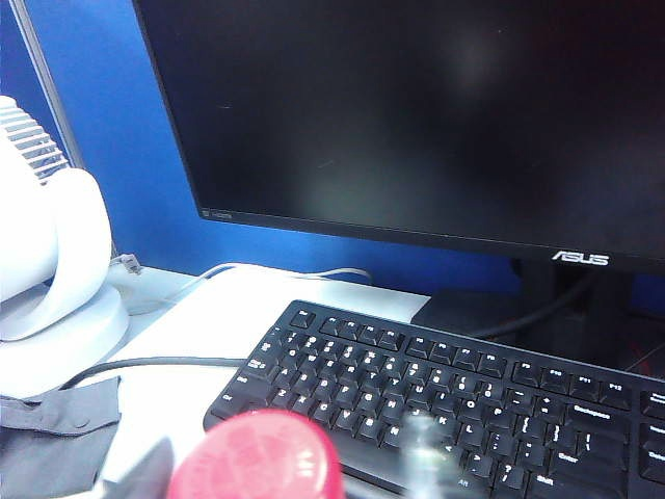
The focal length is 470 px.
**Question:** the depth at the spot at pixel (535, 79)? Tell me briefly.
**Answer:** From where the picture was taken, the spot at pixel (535, 79) is about 25.2 centimetres away.

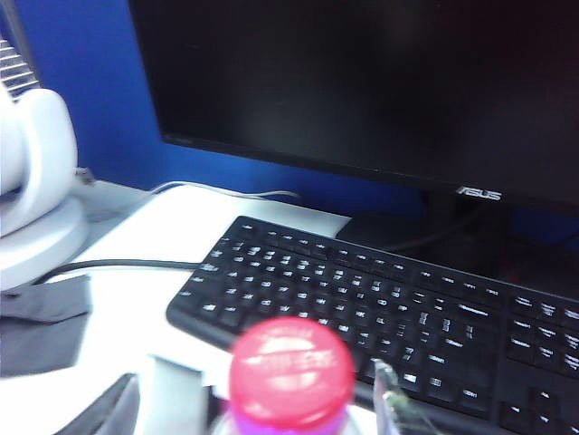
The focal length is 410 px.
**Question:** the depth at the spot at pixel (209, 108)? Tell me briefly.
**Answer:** From where the picture was taken, the spot at pixel (209, 108) is about 37.9 centimetres away.

